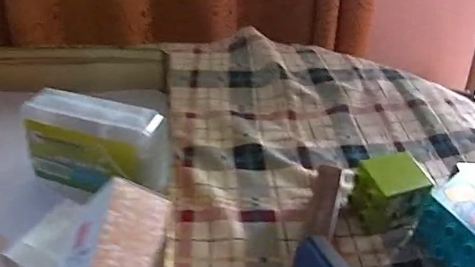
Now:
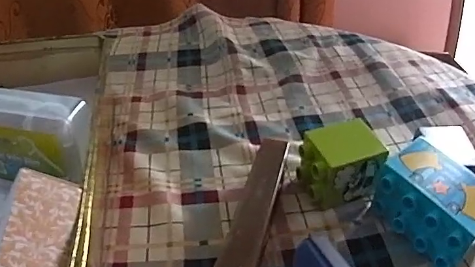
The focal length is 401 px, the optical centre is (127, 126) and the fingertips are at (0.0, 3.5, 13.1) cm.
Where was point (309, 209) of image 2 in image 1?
[358, 233]
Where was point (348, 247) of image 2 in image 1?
out of view
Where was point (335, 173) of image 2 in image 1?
[387, 201]
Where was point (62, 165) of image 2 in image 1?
[134, 175]
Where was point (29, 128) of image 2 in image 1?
[105, 136]
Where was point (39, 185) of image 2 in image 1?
[132, 195]
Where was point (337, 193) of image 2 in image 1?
[385, 220]
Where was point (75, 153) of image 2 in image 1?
[154, 165]
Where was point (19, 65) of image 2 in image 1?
[68, 70]
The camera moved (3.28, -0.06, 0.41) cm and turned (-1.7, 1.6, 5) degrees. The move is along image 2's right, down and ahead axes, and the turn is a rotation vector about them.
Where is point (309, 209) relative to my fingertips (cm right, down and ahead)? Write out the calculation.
In image 1: (358, 233)
Lens distortion: too large to triangulate
Estimated depth ~ 19.5 cm
Right of the camera ~ 9.7 cm
Down from the camera ~ 4.5 cm
Offset = (right, down, depth) - fingertips = (9.7, 4.5, 19.5) - (0.0, 3.5, 13.1) = (9.7, 1.0, 6.4) cm
Would the fingertips close on that exact spot? no
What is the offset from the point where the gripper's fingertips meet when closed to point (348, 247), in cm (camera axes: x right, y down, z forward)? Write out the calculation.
In image 1: out of view, so can't triangulate
Estimated depth ~ 17.0 cm
Right of the camera ~ 10.9 cm
Down from the camera ~ 6.0 cm
Offset = (right, down, depth) - fingertips = (10.9, 6.0, 17.0) - (0.0, 3.5, 13.1) = (10.9, 2.5, 3.9) cm
Would the fingertips close on that exact spot? no
